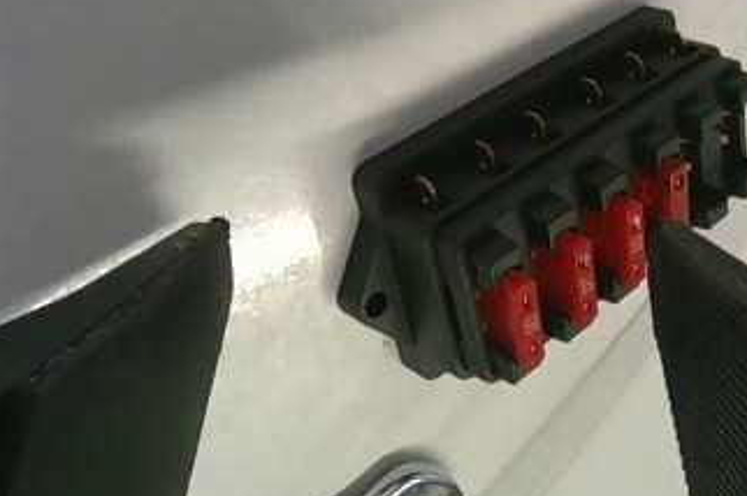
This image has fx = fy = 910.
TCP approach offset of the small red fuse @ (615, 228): 2 cm
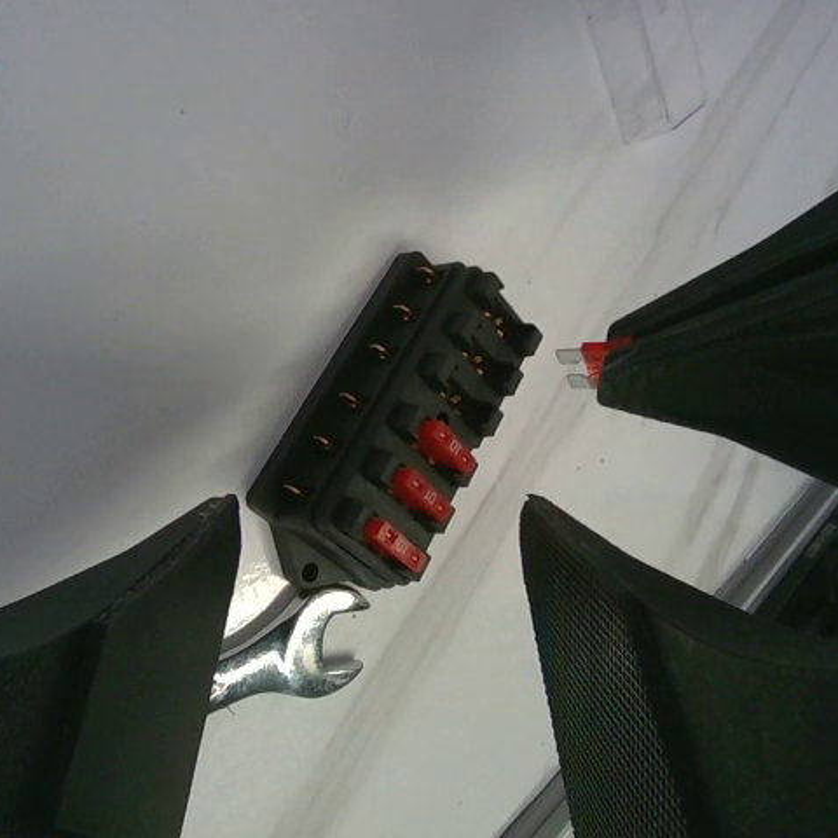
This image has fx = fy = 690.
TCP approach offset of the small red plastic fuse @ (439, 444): 3 cm
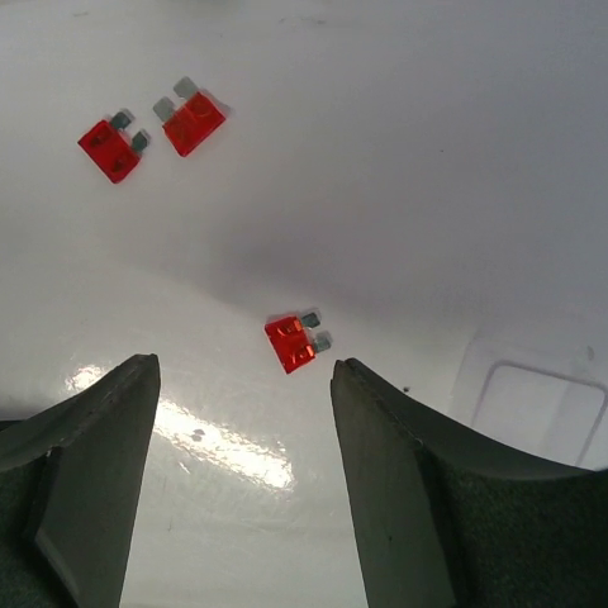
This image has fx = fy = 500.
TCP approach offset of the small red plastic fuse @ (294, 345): 2 cm
